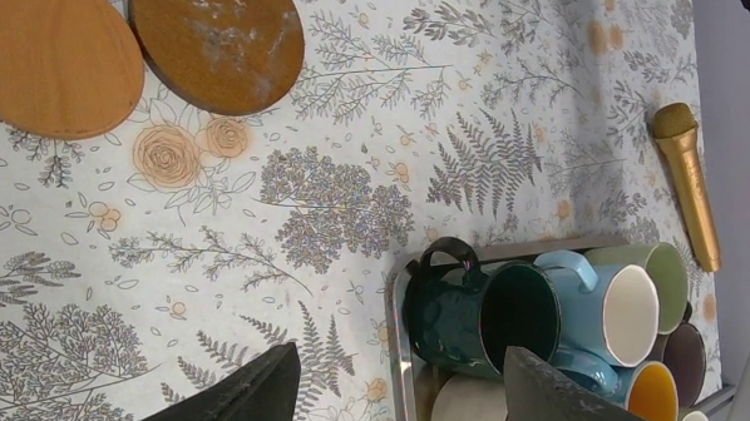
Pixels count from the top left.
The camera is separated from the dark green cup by 36.9 cm.
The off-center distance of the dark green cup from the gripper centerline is 5.2 cm to the right.
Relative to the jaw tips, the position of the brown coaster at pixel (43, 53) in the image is higher.
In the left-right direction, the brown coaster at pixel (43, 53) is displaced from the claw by 19.0 cm to the left.
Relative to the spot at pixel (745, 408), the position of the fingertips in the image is higher.
